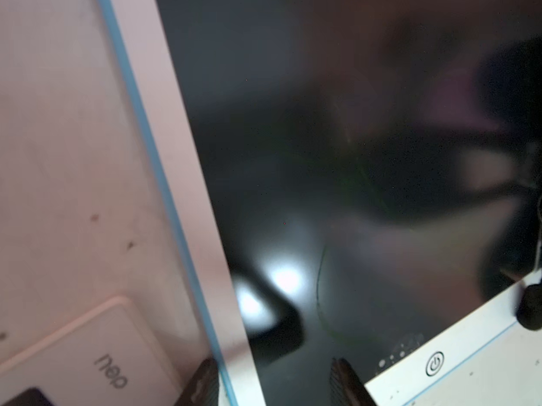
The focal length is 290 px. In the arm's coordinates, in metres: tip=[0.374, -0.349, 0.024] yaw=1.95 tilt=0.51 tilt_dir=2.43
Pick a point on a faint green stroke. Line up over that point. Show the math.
Faint green stroke: at (318, 300)
Where the gripper would land: (264, 364)
Offset right in the image ≈ 0.021 m
Offset up in the image ≈ 0.017 m
Image right, in the arm's axes = (cos(yaw), sin(yaw)) = (cos(1.95), sin(1.95)) = (-0.370, 0.929)
Image up, in the arm's axes = (-sin(yaw), cos(yaw)) = (-0.929, -0.370)
Move = offset right × image right + offset up × image up = 0.021 × (-0.370, 0.929) + 0.017 × (-0.929, -0.370) = (-0.024, 0.013) m
New position = tip + move = (0.374, -0.349) + (-0.024, 0.013) = (0.350, -0.336) m
Length of the move = √((-0.024)² + 0.013²) = 0.027 m
Lined up before the move (within 0.02 m)? 0.027 ≥ 0.02, so no
